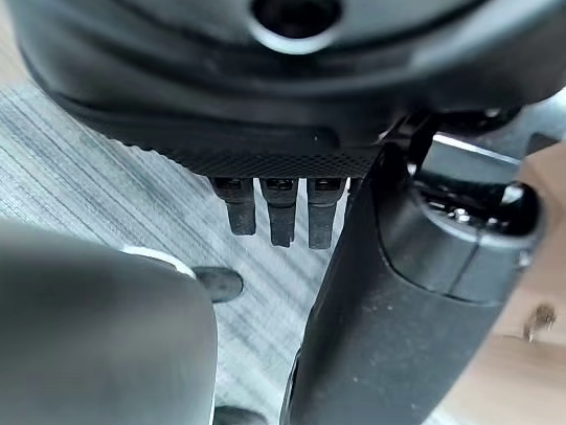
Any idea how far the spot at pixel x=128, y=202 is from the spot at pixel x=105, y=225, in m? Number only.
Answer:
0.054
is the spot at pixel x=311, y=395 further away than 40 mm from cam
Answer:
yes
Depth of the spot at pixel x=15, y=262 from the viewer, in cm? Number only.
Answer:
15.7
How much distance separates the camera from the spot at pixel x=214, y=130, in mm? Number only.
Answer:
64
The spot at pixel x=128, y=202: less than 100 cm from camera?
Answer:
yes
